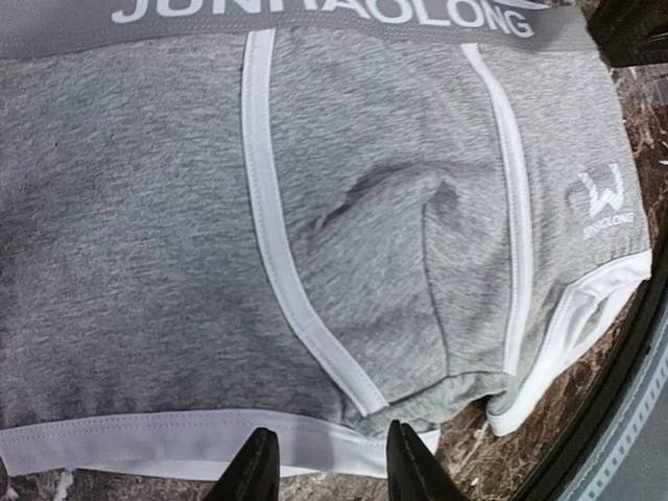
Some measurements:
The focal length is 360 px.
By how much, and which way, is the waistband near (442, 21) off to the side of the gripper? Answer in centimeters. right 5.1 cm
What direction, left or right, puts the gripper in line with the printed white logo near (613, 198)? right
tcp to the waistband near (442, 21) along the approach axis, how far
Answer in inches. 4.2 in
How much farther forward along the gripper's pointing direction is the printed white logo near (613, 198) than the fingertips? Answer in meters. 0.101 m
